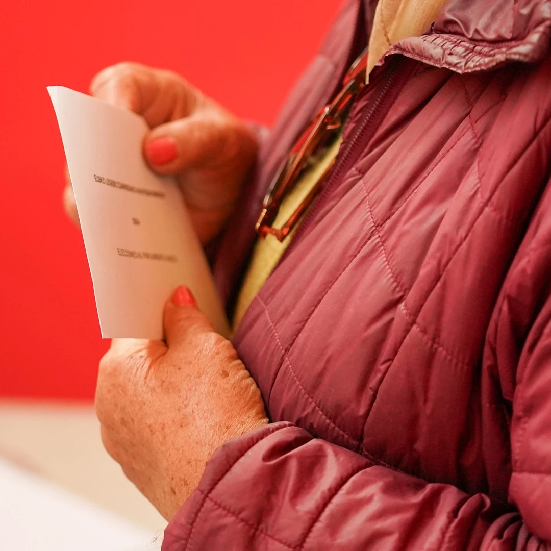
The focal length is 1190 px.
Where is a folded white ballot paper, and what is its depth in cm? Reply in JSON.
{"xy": [130, 220], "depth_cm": 70.1}
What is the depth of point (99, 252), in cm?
65.9
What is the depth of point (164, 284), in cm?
72.3
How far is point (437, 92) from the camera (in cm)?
59.3
